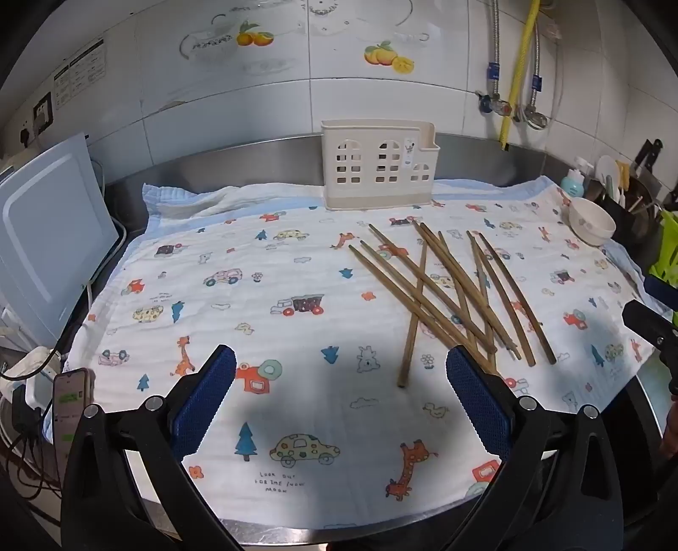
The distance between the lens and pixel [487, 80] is 393 millimetres.
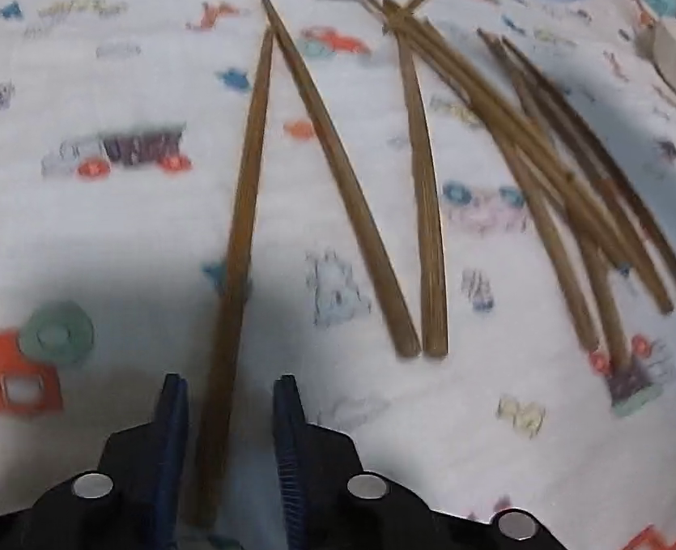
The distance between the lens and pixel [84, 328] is 126 millimetres.
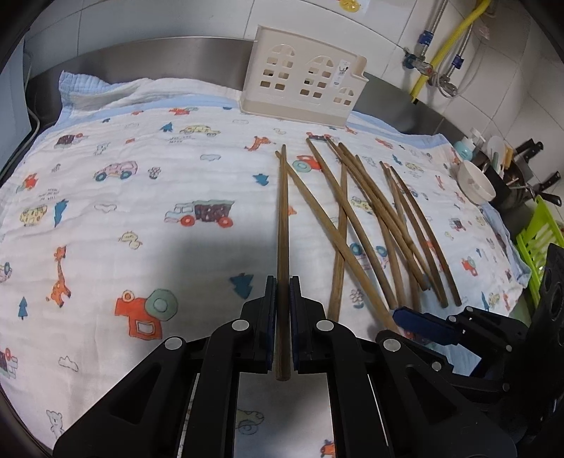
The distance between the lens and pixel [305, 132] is 304 millimetres.
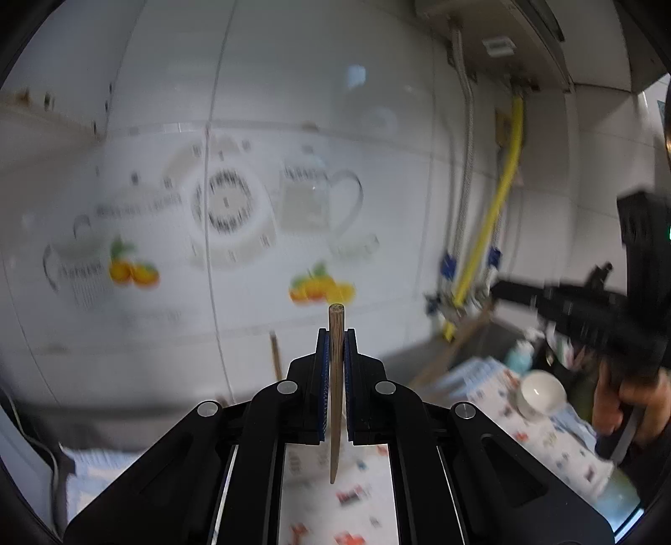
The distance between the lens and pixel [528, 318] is 525 millimetres.
